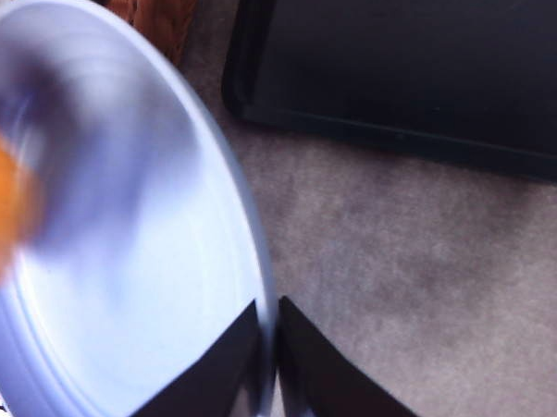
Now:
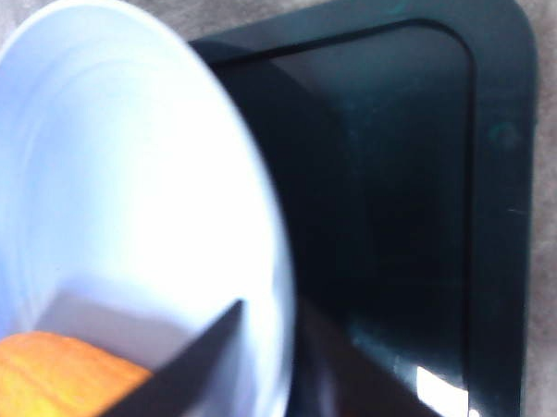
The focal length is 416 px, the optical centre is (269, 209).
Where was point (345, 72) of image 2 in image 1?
out of view
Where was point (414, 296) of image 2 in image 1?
out of view
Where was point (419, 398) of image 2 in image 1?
on the gripper
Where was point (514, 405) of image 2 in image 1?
out of view
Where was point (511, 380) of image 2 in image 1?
out of view
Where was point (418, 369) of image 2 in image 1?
out of view
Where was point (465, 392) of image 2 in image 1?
out of view
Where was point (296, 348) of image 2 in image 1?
on the gripper
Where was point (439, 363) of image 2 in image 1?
out of view
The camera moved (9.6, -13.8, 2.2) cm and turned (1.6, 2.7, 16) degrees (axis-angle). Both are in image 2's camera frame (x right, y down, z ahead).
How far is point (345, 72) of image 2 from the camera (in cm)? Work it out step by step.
In image 1: out of view, so can't triangulate
Estimated depth ≈ 12.3 cm
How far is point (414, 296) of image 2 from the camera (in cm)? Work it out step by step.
In image 1: out of view, so can't triangulate
Estimated depth ≈ 11.7 cm
